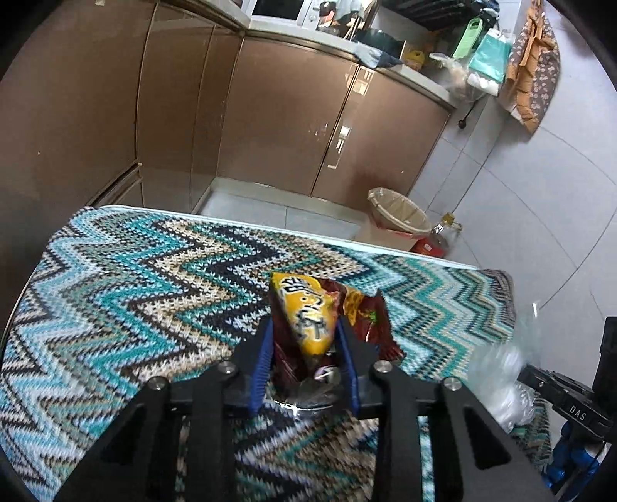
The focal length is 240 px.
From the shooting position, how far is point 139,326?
0.119 meters

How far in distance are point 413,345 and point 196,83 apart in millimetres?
687

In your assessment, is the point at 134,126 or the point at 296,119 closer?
the point at 134,126

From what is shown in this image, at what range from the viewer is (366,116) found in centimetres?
80.3

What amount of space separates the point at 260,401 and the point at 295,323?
0.131ft

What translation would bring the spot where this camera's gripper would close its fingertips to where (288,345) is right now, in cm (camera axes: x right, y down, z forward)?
(-0.8, 0.5, -2.4)

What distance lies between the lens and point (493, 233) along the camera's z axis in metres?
0.687

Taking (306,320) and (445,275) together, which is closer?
(306,320)

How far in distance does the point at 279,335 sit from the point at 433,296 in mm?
187

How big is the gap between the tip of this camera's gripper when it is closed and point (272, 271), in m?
0.064

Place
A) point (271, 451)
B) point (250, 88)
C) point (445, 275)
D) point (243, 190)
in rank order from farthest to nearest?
point (243, 190), point (250, 88), point (445, 275), point (271, 451)

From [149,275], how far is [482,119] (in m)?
1.069

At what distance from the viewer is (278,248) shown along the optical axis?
19.8 cm

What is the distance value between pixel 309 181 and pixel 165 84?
77.8cm

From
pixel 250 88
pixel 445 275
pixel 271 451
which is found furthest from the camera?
pixel 250 88

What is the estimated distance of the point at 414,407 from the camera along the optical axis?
0.056 m

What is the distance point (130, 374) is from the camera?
9.8 cm

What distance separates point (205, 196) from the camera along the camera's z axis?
2.996 ft

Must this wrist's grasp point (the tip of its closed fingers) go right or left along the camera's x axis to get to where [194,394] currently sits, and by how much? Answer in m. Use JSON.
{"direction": "left", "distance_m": 0.035}

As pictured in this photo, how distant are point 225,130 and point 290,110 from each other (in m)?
0.279

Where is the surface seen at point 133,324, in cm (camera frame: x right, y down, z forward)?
(-11.0, 4.1, 11.7)

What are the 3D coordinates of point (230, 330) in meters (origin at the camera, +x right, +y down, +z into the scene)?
(-0.048, 0.045, 0.142)

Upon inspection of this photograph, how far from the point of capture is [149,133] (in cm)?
33.0

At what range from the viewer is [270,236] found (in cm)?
20.4

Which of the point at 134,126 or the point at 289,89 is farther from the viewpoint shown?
the point at 289,89

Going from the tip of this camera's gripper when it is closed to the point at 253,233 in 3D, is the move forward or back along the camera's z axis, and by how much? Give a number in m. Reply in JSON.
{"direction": "forward", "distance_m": 0.069}

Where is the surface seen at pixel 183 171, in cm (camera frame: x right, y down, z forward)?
(-35.2, -25.5, 58.3)
